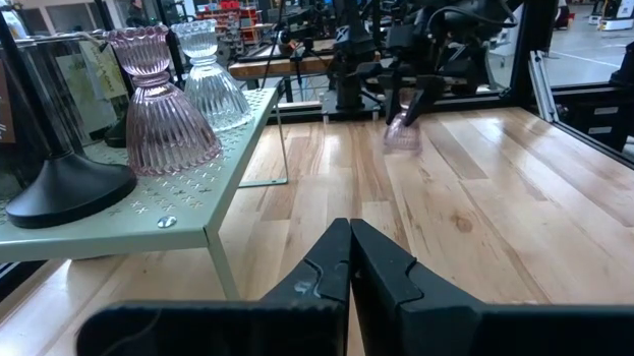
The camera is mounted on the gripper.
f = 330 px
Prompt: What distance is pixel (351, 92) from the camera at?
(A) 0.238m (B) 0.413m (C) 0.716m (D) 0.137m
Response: (C)

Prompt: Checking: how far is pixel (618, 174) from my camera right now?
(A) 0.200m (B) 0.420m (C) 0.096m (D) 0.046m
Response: (B)

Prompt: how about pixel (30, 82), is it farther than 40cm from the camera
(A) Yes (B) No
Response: (B)

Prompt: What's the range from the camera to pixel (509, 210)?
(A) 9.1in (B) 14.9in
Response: (B)

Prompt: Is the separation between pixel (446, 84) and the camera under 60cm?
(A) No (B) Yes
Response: (B)

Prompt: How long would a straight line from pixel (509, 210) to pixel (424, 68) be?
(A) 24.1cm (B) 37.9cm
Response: (A)

